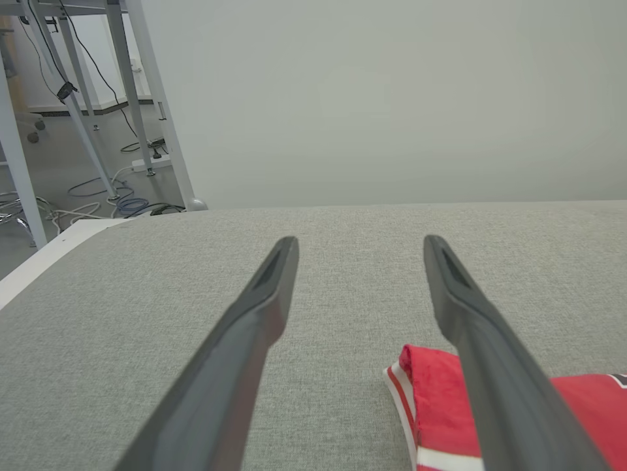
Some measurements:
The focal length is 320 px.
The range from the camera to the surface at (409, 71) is 21.5 inches.
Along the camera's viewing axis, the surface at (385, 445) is 7.4 inches out.
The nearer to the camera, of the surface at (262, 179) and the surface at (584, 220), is the surface at (584, 220).
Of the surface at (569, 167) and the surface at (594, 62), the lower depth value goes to the surface at (594, 62).
